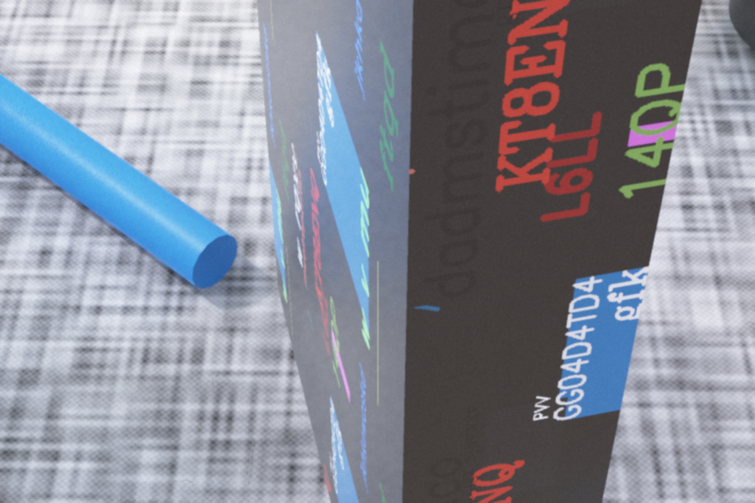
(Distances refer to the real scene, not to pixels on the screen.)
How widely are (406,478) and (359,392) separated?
0.05m

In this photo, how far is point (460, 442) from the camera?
33.8 cm

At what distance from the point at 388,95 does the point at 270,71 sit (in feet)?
0.69

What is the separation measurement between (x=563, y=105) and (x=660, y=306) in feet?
1.10

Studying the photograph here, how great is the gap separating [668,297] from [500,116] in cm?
34.5

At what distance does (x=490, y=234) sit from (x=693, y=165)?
1.242ft

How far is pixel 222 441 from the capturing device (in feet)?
1.79

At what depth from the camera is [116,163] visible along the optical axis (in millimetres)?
612

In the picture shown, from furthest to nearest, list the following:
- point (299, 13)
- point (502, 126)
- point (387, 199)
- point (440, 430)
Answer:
point (299, 13) → point (440, 430) → point (387, 199) → point (502, 126)

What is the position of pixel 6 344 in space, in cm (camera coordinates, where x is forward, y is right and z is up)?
(57.8, -14.5, -3.6)

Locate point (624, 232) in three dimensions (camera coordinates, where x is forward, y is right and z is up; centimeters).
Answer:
(29.7, 5.0, 0.4)

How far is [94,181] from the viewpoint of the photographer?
0.61 m

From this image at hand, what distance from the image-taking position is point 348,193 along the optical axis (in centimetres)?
35.3

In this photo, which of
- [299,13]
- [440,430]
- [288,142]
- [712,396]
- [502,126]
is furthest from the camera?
[712,396]

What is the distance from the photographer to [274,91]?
0.48 m

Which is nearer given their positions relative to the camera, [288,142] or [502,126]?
[502,126]

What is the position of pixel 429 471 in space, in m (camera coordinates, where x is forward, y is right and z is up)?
(0.344, 0.012, -0.051)

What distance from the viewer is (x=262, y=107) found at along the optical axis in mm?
673

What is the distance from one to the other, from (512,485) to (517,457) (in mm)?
11

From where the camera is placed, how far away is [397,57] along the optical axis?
0.866 feet

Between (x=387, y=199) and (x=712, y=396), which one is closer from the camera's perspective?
(x=387, y=199)

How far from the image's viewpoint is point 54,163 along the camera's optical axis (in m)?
0.62

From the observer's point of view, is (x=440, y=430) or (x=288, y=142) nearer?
(x=440, y=430)
